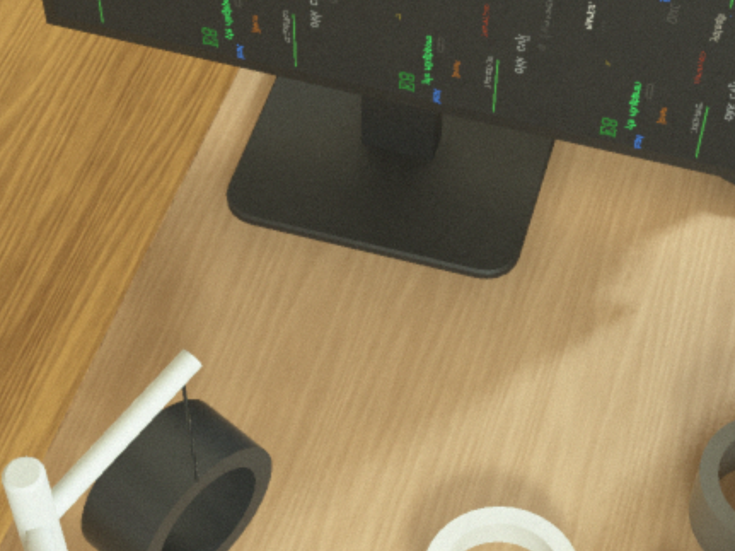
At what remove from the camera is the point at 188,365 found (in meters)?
0.893

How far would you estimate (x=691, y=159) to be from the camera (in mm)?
1245

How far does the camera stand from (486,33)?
1.207 m

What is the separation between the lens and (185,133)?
2.464m

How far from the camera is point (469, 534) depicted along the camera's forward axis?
3.759 feet

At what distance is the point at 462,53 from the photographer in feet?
4.033

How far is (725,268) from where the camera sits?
51.03 inches

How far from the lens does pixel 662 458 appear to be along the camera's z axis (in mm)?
1201

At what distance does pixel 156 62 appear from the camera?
254.3cm
